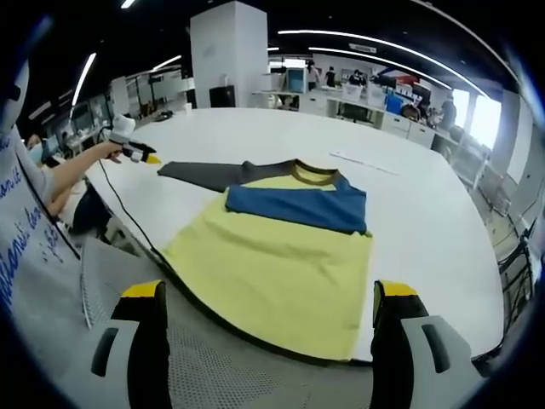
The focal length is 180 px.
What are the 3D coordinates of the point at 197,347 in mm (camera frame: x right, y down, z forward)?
(-100, 200, 179)

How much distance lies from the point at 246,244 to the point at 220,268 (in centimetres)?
6.5

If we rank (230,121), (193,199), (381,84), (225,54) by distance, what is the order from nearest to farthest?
1. (193,199)
2. (230,121)
3. (225,54)
4. (381,84)

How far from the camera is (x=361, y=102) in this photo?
190.6 centimetres

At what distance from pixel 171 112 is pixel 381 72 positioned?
6.71m

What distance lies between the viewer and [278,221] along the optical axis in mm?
362

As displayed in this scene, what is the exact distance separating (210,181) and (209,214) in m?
0.14

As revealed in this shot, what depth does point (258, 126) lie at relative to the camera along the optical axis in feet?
2.83

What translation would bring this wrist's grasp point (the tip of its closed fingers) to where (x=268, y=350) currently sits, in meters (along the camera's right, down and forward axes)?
(-0.012, 0.140, 0.056)

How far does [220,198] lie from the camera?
1.356ft

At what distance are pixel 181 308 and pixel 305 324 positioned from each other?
18.7 cm

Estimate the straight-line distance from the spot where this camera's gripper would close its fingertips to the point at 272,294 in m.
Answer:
0.14

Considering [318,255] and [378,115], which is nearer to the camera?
[318,255]

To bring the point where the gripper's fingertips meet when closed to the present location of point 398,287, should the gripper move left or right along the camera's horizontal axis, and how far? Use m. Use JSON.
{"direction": "right", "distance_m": 0.066}

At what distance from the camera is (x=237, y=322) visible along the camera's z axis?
0.696 ft

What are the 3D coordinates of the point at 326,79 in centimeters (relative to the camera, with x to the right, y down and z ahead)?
(205.1, -450.3, 511.2)

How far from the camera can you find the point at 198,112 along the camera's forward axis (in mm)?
1330

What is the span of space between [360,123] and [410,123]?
49.07 inches

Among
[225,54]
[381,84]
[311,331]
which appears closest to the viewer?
[311,331]

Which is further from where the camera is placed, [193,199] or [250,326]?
[193,199]

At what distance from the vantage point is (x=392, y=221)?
35.5 cm

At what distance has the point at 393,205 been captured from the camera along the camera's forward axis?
0.40m

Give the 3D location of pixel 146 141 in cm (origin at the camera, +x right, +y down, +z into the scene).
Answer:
(-74.1, -38.6, 85.7)

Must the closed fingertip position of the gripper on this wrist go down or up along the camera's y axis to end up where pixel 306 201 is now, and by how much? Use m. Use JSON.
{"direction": "up", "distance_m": 0.063}

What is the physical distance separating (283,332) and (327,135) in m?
0.79

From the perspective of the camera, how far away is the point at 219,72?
232.9 cm

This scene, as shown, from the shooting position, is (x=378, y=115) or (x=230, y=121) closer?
(x=230, y=121)
